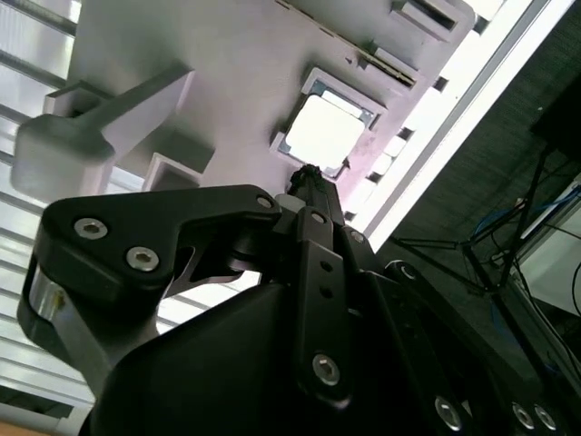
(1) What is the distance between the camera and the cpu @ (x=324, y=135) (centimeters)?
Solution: roughly 24.2 cm
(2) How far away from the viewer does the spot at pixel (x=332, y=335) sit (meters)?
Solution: roughly 0.074 m
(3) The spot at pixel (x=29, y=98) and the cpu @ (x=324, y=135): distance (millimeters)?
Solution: roughly 216 mm
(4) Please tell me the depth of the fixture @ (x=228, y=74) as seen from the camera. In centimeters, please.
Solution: roughly 23.9 cm
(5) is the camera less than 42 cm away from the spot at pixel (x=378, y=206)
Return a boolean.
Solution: true
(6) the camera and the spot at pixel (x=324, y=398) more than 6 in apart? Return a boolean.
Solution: false
